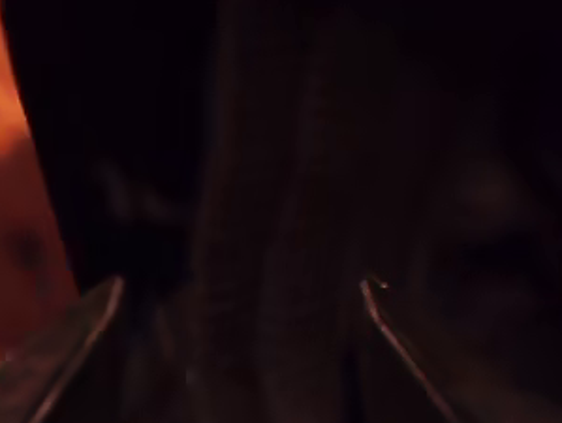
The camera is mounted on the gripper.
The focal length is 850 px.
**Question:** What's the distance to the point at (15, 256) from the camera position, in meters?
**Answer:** 0.324 meters

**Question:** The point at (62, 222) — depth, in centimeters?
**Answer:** 32.4 centimeters

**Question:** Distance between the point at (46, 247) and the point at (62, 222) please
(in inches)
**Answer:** 0.4 inches

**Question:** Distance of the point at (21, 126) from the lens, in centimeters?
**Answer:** 36.6 centimeters

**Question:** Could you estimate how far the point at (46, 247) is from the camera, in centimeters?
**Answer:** 32.5 centimeters

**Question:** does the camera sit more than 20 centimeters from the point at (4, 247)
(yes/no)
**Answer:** Yes

